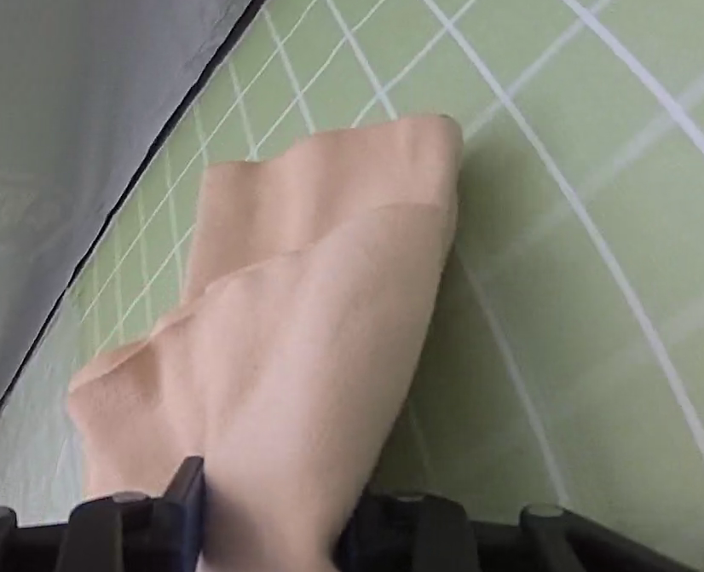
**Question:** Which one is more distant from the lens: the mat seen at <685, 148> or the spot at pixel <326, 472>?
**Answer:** mat seen at <685, 148>

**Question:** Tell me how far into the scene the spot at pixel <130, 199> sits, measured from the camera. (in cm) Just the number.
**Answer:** 42

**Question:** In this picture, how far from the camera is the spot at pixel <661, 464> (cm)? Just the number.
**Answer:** 13

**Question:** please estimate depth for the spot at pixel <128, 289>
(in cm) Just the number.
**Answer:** 38

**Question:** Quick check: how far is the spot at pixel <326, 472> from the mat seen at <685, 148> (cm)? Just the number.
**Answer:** 12

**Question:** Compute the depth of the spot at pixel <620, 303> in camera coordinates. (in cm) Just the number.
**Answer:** 15

